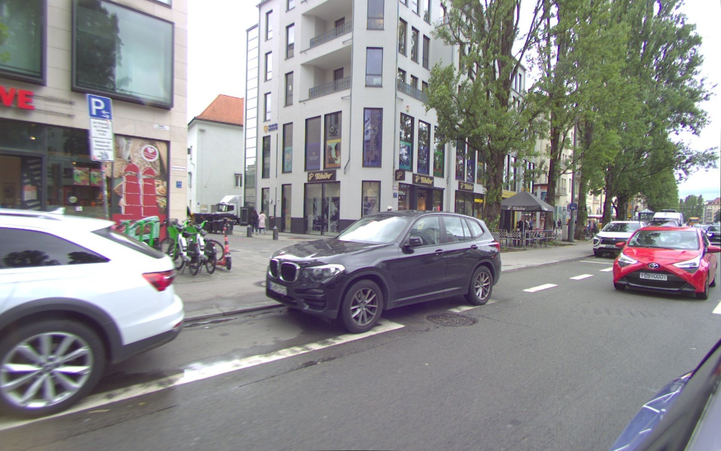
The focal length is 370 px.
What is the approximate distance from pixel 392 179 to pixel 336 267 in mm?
18374

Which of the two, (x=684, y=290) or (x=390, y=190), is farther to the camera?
(x=390, y=190)

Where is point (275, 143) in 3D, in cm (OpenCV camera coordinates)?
(-666, -623, 3105)

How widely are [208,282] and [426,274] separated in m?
4.53

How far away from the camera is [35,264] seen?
280cm

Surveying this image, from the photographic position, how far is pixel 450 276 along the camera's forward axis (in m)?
6.16

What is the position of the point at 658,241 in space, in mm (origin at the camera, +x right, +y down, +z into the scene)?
(7723, 488, 9514)

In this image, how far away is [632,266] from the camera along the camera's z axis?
321 inches

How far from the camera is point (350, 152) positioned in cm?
2285

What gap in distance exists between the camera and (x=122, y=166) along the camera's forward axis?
13.7 metres

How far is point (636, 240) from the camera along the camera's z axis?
8.84 m

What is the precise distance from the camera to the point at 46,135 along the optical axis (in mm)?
12254

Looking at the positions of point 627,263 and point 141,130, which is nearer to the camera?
point 627,263

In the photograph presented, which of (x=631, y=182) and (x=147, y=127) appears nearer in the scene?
(x=147, y=127)

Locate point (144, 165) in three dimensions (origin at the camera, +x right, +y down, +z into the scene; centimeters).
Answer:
(-806, -203, 1419)

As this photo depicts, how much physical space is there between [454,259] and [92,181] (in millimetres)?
13137

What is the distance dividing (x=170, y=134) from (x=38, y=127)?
3.96m

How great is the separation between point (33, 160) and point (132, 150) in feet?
9.40

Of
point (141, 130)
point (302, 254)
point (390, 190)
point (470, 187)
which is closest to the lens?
point (302, 254)

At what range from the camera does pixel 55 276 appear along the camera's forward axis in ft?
9.46

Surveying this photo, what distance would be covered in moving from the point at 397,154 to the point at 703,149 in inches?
1253

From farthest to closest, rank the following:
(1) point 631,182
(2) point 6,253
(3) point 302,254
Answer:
(1) point 631,182
(3) point 302,254
(2) point 6,253

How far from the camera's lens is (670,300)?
7166 mm
